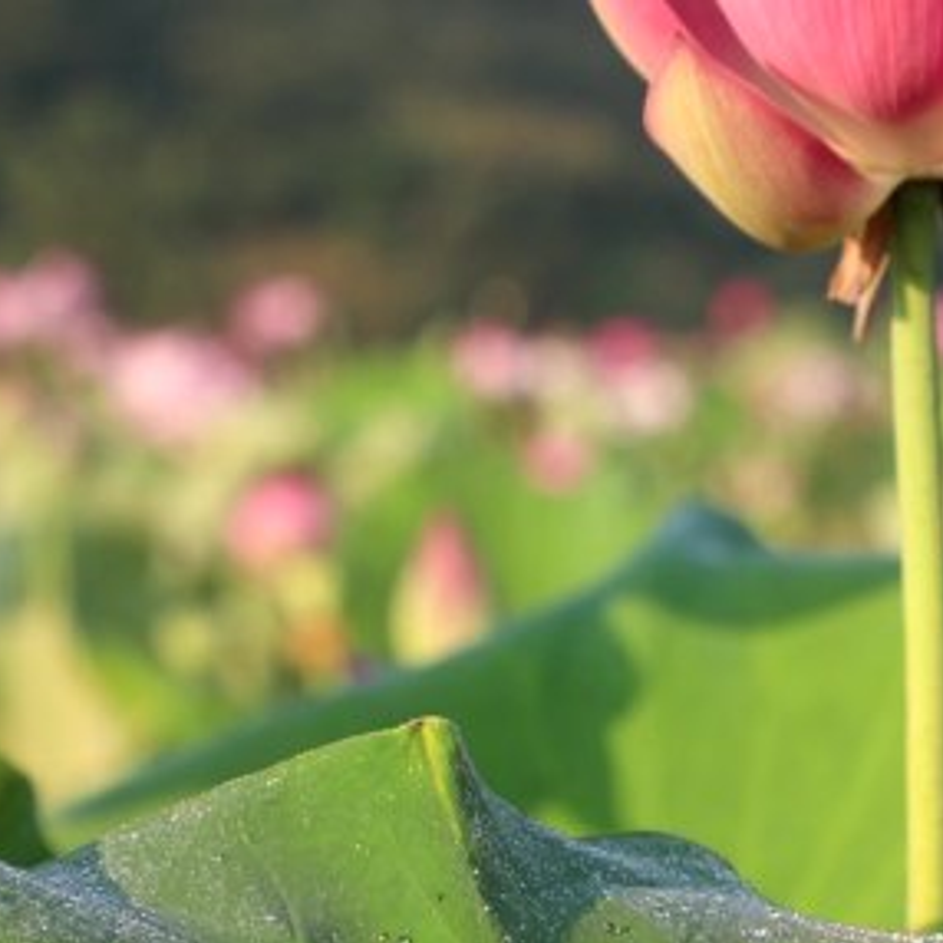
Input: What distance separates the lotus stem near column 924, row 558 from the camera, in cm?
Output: 106.2
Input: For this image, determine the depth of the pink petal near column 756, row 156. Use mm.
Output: 1042
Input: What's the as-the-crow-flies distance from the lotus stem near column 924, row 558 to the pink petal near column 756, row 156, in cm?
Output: 10.3
